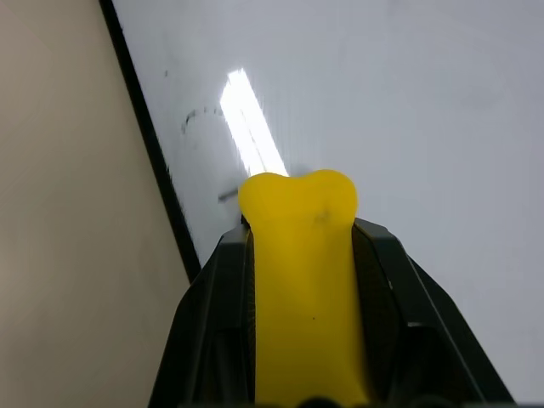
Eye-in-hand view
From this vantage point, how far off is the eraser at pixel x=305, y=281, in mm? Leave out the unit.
85

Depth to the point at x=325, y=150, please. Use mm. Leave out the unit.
126

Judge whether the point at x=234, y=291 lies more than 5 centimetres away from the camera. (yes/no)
yes

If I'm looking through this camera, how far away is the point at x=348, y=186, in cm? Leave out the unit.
10.6

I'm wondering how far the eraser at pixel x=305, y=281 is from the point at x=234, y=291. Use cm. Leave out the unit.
2.4

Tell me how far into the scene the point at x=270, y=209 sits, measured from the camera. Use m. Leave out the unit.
0.096

